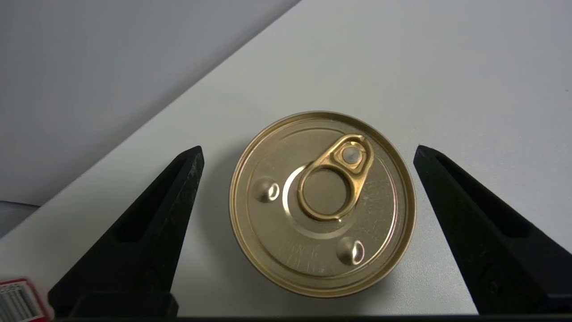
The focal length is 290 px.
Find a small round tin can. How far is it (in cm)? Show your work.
Location: (322, 204)
Edge pixels: (229, 204), (415, 204)
Apparent span = 415 - 229 = 186 px
True span ~ 7.0 cm
Distance = focal length * true span / apparent span = 290 * 7.0 / 186 = 10.9 cm
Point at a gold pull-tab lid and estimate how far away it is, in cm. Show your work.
Location: (346, 158)
Edge pixels: (317, 219), (350, 134)
Apparent span = sqrt((350 - 317)**2 + (219 - 134)**2) = 91 px
True span ~ 3.7 cm
Distance = focal length * true span / apparent span = 290 * 3.7 / 91 = 11.8 cm
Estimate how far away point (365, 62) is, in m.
0.17
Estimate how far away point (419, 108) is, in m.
0.17
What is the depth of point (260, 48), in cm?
17.4
